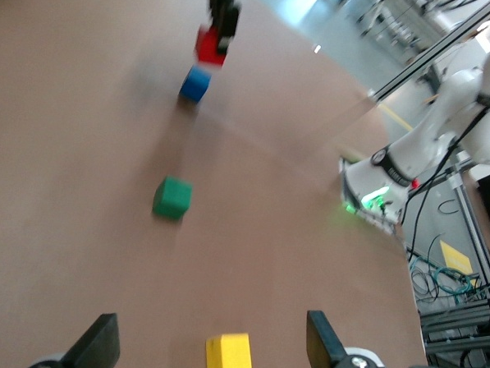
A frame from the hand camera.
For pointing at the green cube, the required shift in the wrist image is up.
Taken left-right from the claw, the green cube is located 3.6 inches left.
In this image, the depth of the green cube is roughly 20.8 inches.
